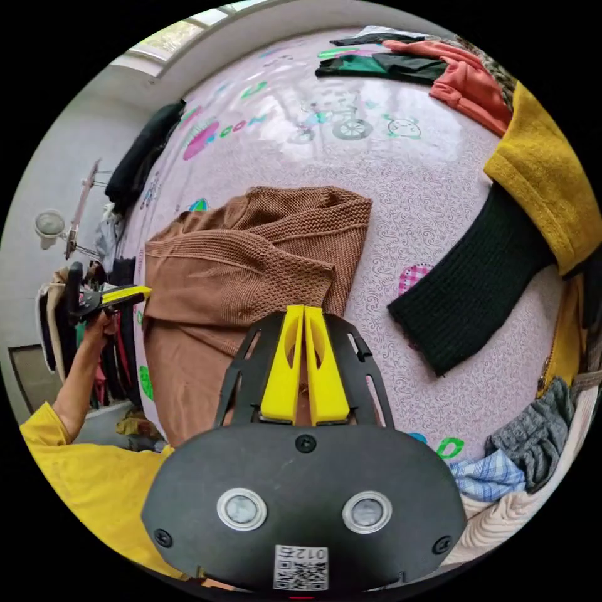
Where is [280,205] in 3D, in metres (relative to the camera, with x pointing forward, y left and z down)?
(0.226, 0.030, -0.146)

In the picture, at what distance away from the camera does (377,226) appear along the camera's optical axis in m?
0.192

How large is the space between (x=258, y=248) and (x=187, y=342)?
26.7 cm

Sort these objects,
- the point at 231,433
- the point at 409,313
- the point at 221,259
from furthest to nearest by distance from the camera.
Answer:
the point at 221,259 > the point at 409,313 > the point at 231,433

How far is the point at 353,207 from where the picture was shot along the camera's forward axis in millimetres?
179

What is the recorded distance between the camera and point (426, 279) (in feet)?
0.536

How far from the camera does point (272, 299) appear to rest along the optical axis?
21.9cm

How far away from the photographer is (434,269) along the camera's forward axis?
16.0 cm

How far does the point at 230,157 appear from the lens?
0.961 ft

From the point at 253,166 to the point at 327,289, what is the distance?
0.288m

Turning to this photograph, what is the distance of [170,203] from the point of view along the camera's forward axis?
1.274ft

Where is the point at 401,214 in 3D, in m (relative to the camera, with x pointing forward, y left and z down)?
(0.179, -0.125, -0.115)

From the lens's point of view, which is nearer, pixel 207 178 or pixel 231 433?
pixel 231 433

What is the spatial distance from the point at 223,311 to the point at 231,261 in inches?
3.04

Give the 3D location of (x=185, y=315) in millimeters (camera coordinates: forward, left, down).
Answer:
(306, 233, 16)

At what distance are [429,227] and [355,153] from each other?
156 millimetres

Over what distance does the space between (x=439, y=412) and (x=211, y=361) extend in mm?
381

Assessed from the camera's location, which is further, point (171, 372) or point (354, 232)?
point (171, 372)

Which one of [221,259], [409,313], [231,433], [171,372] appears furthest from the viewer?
[171,372]

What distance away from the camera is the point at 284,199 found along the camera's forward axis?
0.736ft

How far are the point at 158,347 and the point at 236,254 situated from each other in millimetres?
380

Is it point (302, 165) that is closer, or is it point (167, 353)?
point (302, 165)

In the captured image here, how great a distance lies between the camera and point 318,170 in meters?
0.218
